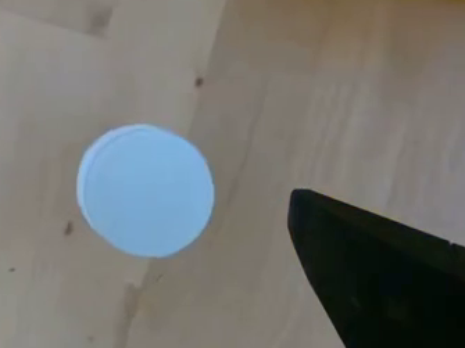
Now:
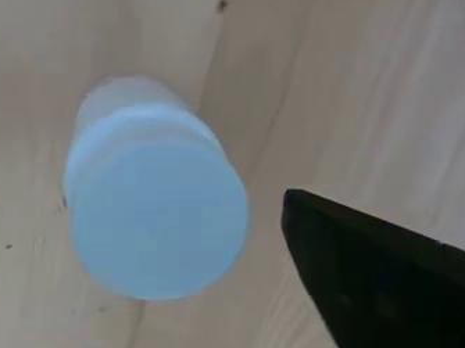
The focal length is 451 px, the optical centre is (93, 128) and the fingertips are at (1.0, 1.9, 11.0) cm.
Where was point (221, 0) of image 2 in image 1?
[198, 79]
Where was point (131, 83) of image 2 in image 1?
[130, 128]
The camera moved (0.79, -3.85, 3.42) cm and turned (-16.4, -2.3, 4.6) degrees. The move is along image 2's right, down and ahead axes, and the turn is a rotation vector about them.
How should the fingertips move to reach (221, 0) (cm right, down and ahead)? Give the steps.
Same point in image 1: (198, 79)
Lens distortion: small
Corrected for the turn = (198, 79) rotated by (16.4, 2.3, -4.6) degrees = (216, -71)
Parallax in y = -71 - 0 = -71 px
Pixels from centre = -71 - 128 = -199 px
Depth = (focal length * move down - pixels from centre * move ahead) / parallax = (451 * (-3.85) - (-199) * 3.42) / (-71) = (-1736.35 - (-680.58)) / (-71) = -1055.77 / (-71) = 14.9 cm
Right of the camera = (x - centre x) * depth / focal length = (221 - 93) * 14.9 / 451 = 4.2 cm
Down from the camera = (y - centre y) * depth / focal length = (0 - 128) * 14.9 / 451 = -4.2 cm
From the fingertips = (right, down, depth) - fingertips = (4.2, -4.2, 14.9) - (1.0, 1.9, 11.0) = (3.2, -6.1, 3.9) cm
Between the fingers? no
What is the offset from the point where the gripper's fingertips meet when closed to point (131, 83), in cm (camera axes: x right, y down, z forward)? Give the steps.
Same point in image 1: (130, 128)
Lens distortion: small
Corrected for the turn = (130, 128) rotated by (16.4, 2.3, -4.6) degrees = (145, -9)
Parallax in y = -9 - 83 = -92 px
Pixels from centre = -9 - 128 = -137 px
Depth = (focal length * move down - pixels from centre * move ahead) / parallax = (451 * (-3.85) - (-137) * 3.42) / (-92) = (-1736.35 - (-468.54)) / (-92) = -1267.81 / (-92) = 13.8 cm
Right of the camera = (x - centre x) * depth / focal length = (131 - 93) * 13.8 / 451 = 1.2 cm
Down from the camera = (y - centre y) * depth / focal length = (83 - 128) * 13.8 / 451 = -1.4 cm
From the fingertips = (right, down, depth) - fingertips = (1.2, -1.4, 13.8) - (1.0, 1.9, 11.0) = (0.2, -3.3, 2.8) cm
Between the fingers? no
